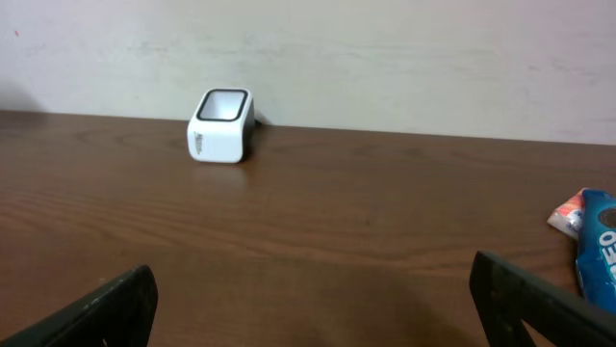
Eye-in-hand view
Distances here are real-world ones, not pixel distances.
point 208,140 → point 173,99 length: 22.0 centimeters
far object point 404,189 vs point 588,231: Point 404,189
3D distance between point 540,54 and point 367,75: 27.1 centimeters
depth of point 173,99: 61.9 centimeters
